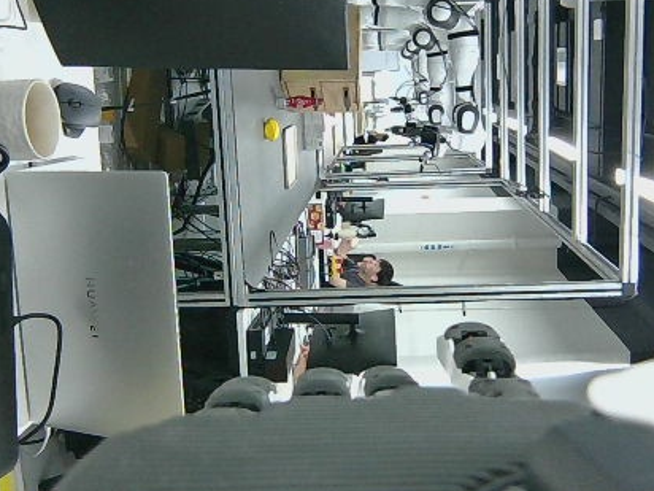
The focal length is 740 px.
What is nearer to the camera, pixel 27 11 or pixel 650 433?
pixel 650 433

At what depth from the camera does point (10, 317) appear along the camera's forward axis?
0.785 m

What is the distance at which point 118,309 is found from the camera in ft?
2.848

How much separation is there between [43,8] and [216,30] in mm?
190

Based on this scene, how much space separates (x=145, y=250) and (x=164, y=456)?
765mm

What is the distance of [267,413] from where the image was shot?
0.334ft

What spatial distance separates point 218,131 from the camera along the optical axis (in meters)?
1.754

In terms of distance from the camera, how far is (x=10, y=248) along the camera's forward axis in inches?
30.81

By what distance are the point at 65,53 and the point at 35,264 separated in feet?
0.810

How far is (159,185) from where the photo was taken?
0.802m

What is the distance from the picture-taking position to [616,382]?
108 millimetres

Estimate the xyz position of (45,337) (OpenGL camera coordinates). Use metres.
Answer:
(-0.332, -0.108, -0.882)

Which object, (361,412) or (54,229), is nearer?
(361,412)

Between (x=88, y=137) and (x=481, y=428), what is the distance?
0.944 metres

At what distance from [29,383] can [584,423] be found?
0.906m

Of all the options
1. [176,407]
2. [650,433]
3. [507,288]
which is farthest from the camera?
[507,288]

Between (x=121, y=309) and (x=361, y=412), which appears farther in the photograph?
(x=121, y=309)

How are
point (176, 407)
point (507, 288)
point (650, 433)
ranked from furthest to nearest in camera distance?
point (507, 288)
point (176, 407)
point (650, 433)

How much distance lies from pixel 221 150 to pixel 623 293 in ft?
3.239

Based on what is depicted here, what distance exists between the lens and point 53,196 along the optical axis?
827 mm

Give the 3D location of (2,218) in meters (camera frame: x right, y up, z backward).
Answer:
(-0.335, 0.028, -0.766)

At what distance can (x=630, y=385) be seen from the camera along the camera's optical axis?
0.349 feet

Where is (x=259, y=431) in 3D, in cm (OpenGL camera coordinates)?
(-0.9, -2.4, -9.8)
